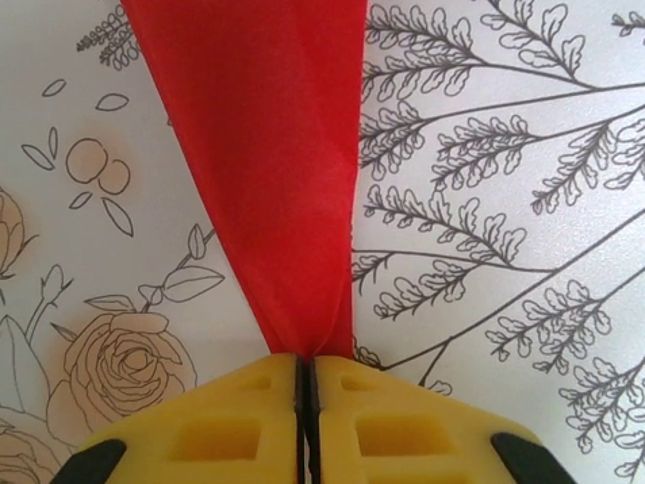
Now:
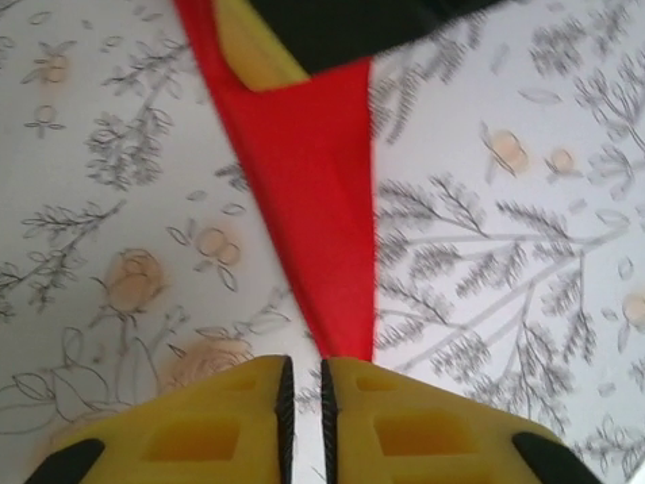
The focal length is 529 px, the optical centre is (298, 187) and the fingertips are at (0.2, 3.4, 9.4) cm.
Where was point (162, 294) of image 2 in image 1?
[31, 248]
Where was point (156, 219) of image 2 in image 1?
[4, 135]
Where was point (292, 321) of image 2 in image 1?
[226, 278]
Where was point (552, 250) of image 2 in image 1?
out of view
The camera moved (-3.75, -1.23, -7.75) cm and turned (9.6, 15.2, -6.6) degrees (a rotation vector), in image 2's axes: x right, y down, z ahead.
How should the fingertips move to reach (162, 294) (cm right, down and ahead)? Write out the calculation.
In image 1: (31, 248)
Lens distortion: small
Without the rotation = (31, 248) rotated by (-9.6, -15.2, 6.6) degrees = (-205, 315)
Parallax in x = -205 - 162 = -367 px
Pixels from centre = -205 - 298 = -503 px
Depth = (focal length * move right - pixels from centre * move ahead) / parallax = (529 * (-3.75) - (-503) * (-7.75)) / (-367) = (-1983.75 - 3898.25) / (-367) = -5882 / (-367) = 16.0 cm
Right of the camera = (x - centre x) * depth / focal length = (162 - 298) * 16.0 / 529 = -4.1 cm
Down from the camera = (y - centre y) * depth / focal length = (294 - 187) * 16.0 / 529 = 3.2 cm
From the fingertips = (right, down, depth) - fingertips = (-4.1, 3.2, 16.0) - (0.2, 3.4, 9.4) = (-4.3, -0.2, 6.6) cm
Between the fingers? no
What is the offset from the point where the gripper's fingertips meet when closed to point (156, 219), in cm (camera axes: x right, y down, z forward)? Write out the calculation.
In image 1: (4, 135)
Lens distortion: small
Without the rotation = (4, 135) rotated by (-9.6, -15.2, 6.6) degrees = (-208, 173)
Parallax in x = -208 - 156 = -364 px
Pixels from centre = -208 - 298 = -506 px
Depth = (focal length * move right - pixels from centre * move ahead) / parallax = (529 * (-3.75) - (-506) * (-7.75)) / (-364) = (-1983.75 - 3921.5) / (-364) = -5905.25 / (-364) = 16.2 cm
Right of the camera = (x - centre x) * depth / focal length = (156 - 298) * 16.2 / 529 = -4.3 cm
Down from the camera = (y - centre y) * depth / focal length = (219 - 187) * 16.2 / 529 = 1.0 cm
From the fingertips = (right, down, depth) - fingertips = (-4.3, 1.0, 16.2) - (0.2, 3.4, 9.4) = (-4.5, -2.4, 6.8) cm
Between the fingers? no
